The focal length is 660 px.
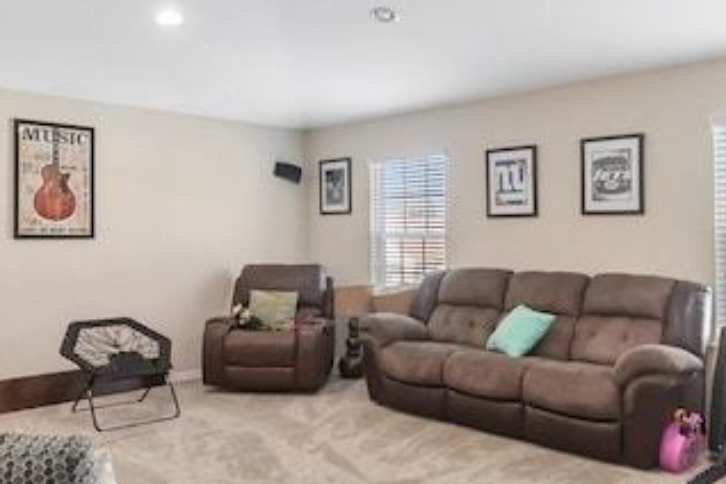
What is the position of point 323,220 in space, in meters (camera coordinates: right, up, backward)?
(-0.42, 0.22, -6.85)

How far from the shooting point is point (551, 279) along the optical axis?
15.7 ft

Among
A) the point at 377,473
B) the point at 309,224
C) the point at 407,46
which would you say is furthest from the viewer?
the point at 309,224

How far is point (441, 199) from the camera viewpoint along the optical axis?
590cm

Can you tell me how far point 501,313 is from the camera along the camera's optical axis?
4946mm

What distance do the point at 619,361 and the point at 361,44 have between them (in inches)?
93.5

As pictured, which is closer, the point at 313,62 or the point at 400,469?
the point at 400,469

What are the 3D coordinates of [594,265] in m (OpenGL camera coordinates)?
(1.69, -0.18, -4.89)

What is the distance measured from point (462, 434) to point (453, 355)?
20.6 inches

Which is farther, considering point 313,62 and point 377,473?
point 313,62

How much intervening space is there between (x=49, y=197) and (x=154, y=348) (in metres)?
1.43

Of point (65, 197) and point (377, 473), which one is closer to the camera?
point (377, 473)

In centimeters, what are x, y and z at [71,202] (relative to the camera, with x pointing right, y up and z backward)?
(-233, 31, -526)

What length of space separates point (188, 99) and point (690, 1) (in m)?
3.74

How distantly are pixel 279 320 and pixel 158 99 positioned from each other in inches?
82.1

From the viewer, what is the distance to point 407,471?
3483 mm

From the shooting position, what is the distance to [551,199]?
5.12 meters

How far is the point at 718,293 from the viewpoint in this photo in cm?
436

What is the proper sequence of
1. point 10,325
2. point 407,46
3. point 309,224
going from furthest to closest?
point 309,224 > point 10,325 > point 407,46

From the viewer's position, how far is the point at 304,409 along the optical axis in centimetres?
477

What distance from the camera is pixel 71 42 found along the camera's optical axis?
12.9ft

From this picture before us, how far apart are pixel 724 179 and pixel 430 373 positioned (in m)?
2.27

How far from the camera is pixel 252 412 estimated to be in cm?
473
